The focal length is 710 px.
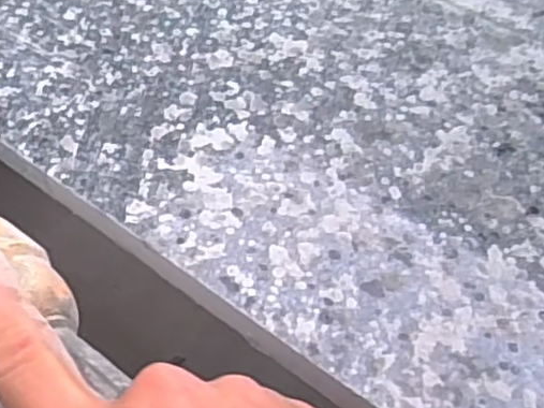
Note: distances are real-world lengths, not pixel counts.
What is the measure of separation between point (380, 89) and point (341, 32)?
1.76 inches

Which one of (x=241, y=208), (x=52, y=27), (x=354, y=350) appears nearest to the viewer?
(x=354, y=350)

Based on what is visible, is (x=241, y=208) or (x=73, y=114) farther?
(x=73, y=114)

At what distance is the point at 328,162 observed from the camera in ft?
0.971

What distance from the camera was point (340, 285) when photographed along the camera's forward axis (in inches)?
10.17

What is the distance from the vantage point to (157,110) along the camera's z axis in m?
0.312

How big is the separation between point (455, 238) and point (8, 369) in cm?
16.6

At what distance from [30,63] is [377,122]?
0.163 metres

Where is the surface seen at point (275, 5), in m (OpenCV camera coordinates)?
(0.001, -0.103, 0.365)

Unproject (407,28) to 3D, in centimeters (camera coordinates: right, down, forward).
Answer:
(6.7, -8.8, 35.6)

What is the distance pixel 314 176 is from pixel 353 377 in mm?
87

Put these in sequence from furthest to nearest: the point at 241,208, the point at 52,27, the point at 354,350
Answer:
1. the point at 52,27
2. the point at 241,208
3. the point at 354,350

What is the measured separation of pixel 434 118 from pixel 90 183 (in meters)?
0.150

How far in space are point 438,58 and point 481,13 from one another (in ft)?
0.154

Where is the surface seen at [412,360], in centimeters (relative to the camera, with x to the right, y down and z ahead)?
(4.6, 5.1, 24.1)

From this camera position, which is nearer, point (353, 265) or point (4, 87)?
point (353, 265)

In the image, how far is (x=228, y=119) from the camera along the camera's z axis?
0.310m

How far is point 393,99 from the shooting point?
0.323 m

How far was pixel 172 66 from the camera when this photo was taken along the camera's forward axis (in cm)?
33.1

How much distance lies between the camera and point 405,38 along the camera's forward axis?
352 millimetres

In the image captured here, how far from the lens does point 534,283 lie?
0.262 m

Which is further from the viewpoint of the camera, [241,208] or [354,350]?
[241,208]

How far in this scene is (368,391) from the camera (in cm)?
23.4
